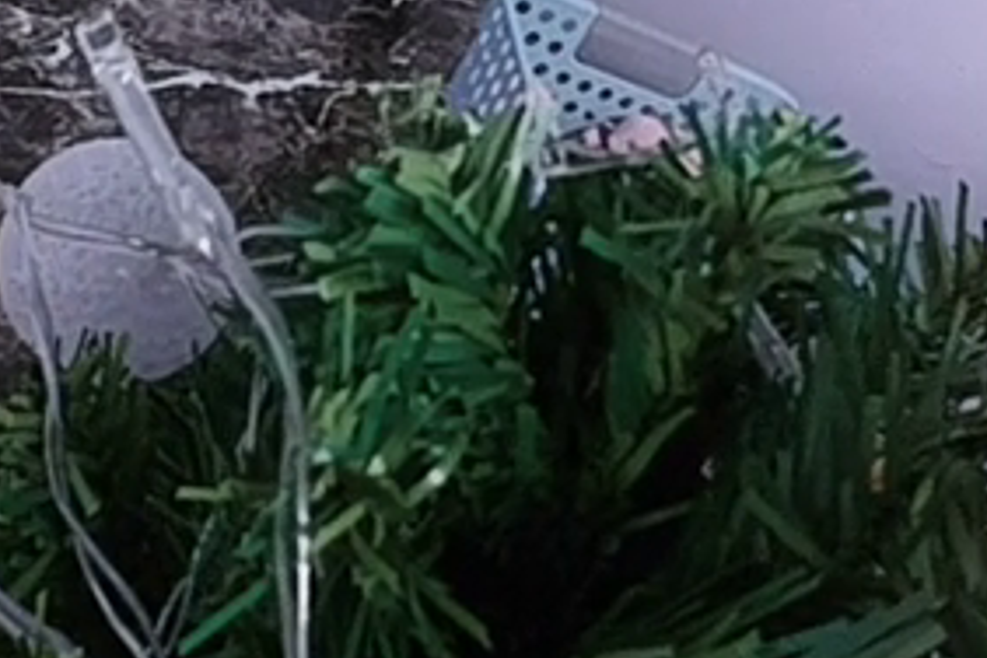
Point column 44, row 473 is 0.21 m above the table.
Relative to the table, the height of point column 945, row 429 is 0.28 m.
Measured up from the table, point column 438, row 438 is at 0.25 m.
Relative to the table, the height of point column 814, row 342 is 0.27 m.
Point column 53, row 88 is 0.00 m above the table.
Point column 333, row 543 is 0.25 m above the table.
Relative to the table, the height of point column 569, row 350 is 0.25 m.
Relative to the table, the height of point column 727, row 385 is 0.26 m.
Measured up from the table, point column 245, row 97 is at 0.00 m.
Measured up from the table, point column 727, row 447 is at 0.26 m.
